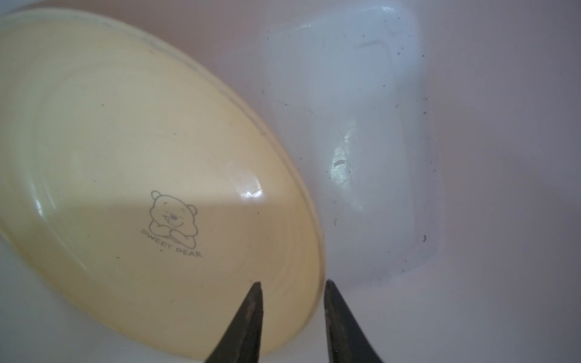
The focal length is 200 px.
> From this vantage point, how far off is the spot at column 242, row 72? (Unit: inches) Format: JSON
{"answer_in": 5.2}
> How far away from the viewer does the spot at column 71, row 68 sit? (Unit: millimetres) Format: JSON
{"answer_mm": 104}
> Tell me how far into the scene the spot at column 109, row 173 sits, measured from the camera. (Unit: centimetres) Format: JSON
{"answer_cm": 13.4}
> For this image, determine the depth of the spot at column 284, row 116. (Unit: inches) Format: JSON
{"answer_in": 5.5}
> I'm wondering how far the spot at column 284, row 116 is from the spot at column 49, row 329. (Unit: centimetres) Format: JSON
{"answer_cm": 27.6}
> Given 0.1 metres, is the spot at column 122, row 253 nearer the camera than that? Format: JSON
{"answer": false}
